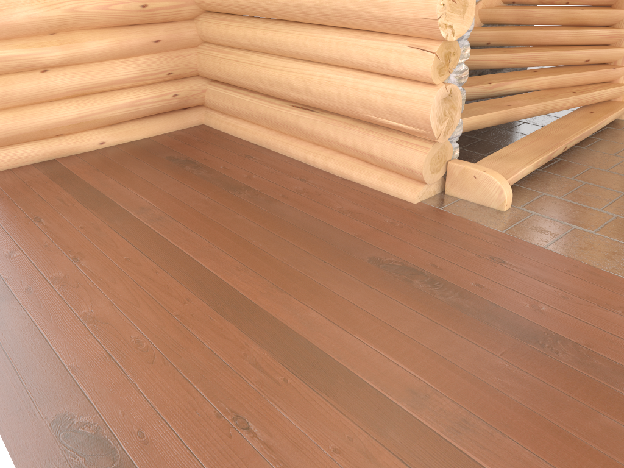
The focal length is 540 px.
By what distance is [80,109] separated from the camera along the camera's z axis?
5204 millimetres

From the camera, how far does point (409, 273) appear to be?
10.7 ft

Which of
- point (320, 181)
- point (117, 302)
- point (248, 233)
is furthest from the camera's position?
point (320, 181)

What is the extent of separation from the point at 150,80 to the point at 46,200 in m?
1.90

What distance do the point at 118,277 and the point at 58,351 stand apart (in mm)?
683

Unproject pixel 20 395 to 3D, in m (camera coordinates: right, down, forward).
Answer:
(-1.31, 0.73, 2.43)

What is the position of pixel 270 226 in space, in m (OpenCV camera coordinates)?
(-0.29, -0.05, 3.84)

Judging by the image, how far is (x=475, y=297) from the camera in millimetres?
3015

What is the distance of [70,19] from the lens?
485cm

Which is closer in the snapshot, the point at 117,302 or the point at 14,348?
the point at 14,348

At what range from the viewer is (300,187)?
4448 millimetres

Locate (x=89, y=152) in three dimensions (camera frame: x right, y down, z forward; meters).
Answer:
(-2.20, -0.81, 5.36)

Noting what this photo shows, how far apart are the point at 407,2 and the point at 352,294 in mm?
1973

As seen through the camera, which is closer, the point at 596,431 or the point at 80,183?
the point at 596,431

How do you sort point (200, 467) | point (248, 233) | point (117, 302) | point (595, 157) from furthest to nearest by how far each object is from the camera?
point (595, 157)
point (248, 233)
point (117, 302)
point (200, 467)

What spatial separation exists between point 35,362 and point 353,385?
5.07 ft

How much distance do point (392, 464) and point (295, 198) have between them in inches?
99.3

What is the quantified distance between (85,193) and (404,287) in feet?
9.24

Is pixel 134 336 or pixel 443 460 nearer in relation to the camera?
pixel 443 460

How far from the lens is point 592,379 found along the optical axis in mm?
2434

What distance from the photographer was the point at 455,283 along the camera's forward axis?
10.3 ft

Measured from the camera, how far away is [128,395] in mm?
2413

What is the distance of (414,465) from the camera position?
6.74ft
